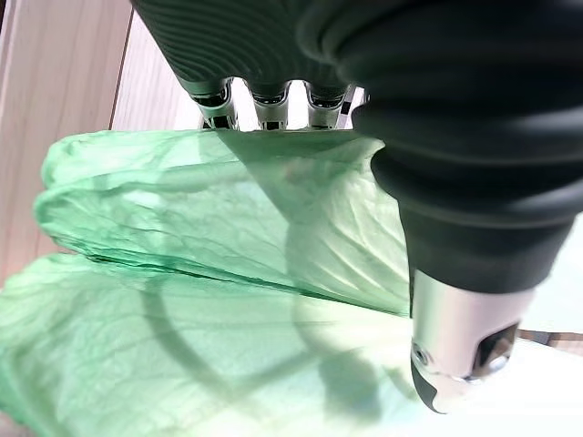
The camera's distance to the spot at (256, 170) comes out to 10.9 centimetres.
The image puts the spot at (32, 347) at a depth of 11.3 centimetres.
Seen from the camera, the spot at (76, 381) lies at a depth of 10.8 centimetres.
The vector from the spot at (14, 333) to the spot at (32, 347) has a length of 1.2 centimetres.
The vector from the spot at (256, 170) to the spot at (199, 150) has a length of 2.6 centimetres.
